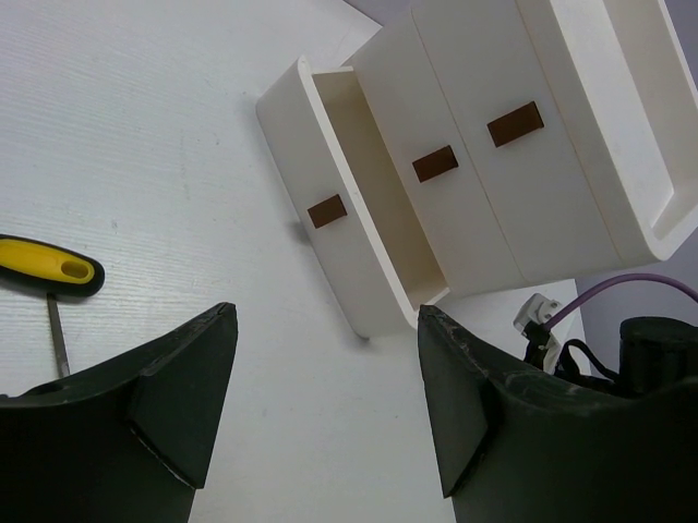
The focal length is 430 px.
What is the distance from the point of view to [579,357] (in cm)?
72.7

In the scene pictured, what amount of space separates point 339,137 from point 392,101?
4.20 inches

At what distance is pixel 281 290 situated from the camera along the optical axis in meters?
0.39

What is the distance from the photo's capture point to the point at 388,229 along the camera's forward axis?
0.50 m

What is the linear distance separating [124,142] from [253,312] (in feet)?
0.56

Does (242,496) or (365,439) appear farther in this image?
(365,439)

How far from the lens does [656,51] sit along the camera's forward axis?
1.290 ft

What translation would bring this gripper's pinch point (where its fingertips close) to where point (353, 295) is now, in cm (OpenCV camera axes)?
(1.8, 1.3, 26.7)

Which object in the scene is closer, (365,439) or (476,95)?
(476,95)

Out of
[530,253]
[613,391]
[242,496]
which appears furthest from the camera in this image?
[613,391]

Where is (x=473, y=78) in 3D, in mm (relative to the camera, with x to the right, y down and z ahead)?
(104, -146, 332)

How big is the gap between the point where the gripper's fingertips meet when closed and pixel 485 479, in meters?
0.08

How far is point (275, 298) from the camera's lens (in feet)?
1.27

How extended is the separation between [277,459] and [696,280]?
0.74 meters

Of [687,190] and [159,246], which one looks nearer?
[159,246]

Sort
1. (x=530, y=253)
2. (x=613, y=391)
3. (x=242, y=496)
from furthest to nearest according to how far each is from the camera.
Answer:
1. (x=613, y=391)
2. (x=530, y=253)
3. (x=242, y=496)

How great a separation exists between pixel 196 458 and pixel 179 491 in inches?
0.46

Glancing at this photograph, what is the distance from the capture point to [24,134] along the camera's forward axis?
29.2 centimetres

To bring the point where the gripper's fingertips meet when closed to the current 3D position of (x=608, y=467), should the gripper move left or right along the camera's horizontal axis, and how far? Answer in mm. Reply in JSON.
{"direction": "right", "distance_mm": 35}

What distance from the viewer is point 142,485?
8.1 centimetres

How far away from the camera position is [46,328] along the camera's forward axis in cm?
27.6

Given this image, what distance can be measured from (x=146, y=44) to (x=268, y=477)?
37.8 cm

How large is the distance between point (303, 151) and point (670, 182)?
0.36 metres

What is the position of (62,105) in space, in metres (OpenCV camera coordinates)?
(-0.204, -0.118, 0.311)

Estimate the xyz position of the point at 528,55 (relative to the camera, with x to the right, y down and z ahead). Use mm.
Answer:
(133, -149, 300)

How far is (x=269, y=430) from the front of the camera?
1.168 feet

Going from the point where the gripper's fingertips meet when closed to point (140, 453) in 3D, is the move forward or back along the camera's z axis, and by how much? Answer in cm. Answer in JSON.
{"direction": "back", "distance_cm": 6.9}
